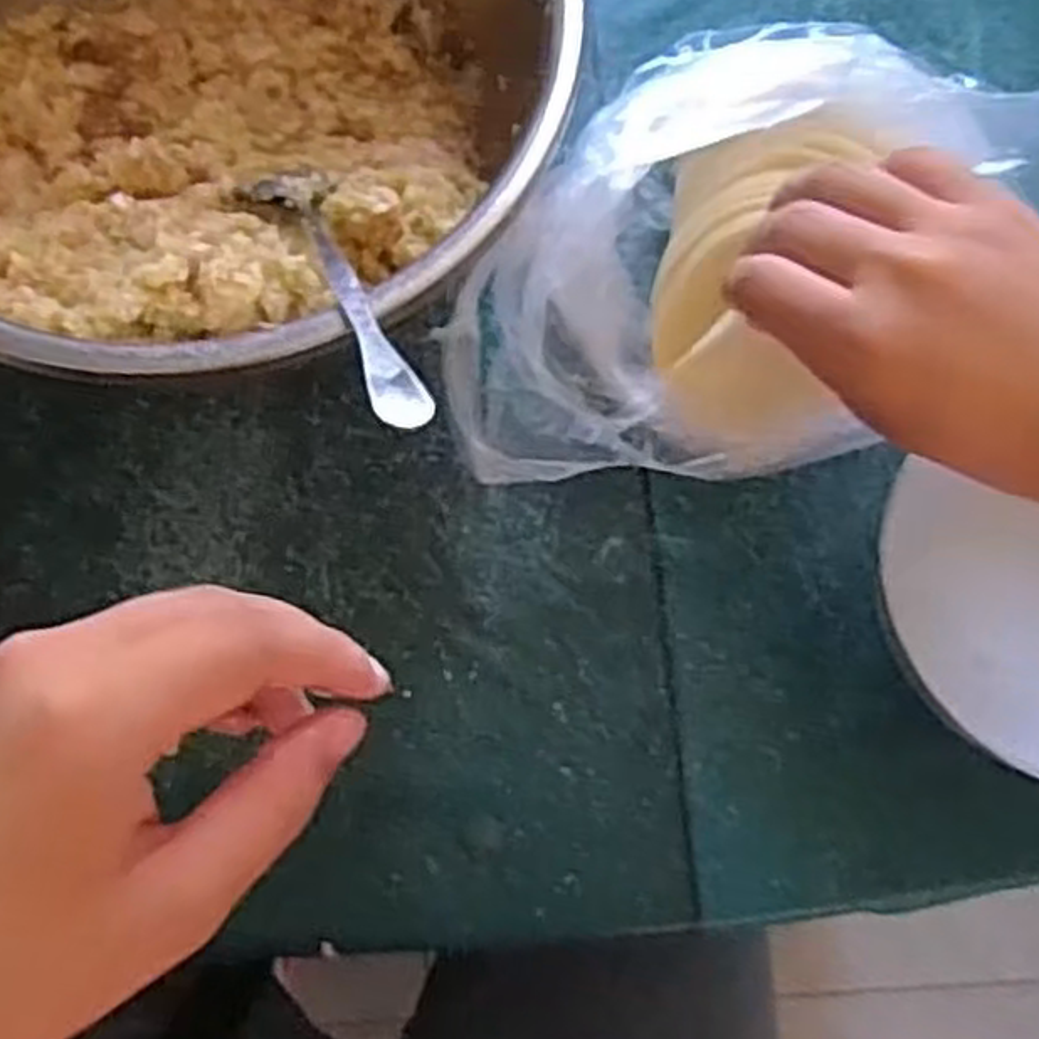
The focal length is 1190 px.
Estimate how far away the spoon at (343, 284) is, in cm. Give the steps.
Opposite edges: (271, 176), (428, 425)
Real size across the line of sight: about 8.7 cm
Apparent size = sqrt((428 - 271)^2 + (425 - 176)^2) = 294 px
Depth = focal length * real size / apparent size = 1190 * 8.7 / 294 = 35.2 cm
